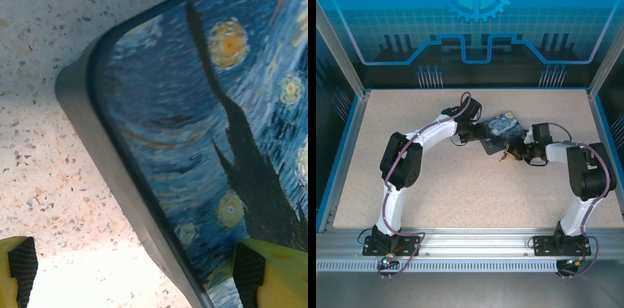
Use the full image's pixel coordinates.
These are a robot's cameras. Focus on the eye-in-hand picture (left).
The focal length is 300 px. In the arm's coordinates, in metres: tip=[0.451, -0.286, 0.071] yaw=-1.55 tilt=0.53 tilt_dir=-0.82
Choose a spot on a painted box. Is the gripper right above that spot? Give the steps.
Painted box: pixel (250, 115)
Going straight down, the gripper lands at: (85, 198)
Offset right in the picture ≈ 0.030 m
Offset up in the picture ≈ 0.043 m
Picture right, in the arm's axes = (cos(yaw), sin(yaw)) = (cos(-1.55), sin(-1.55)) = (0.021, -1.000)
Picture up, in the arm's axes = (-sin(yaw), cos(yaw)) = (1.000, 0.021)
Move = offset right · picture right + offset up · picture up = 0.030 · (0.021, -1.000) + 0.043 · (1.000, 0.021) = (0.044, -0.029) m
Target = tip + move = (0.451, -0.286) + (0.044, -0.029) = (0.495, -0.315) m
Length of the move = √(0.044² + (-0.029)²) = 0.053 m
Lined up (within 0.02 m)? 0.053 ≥ 0.02, so no
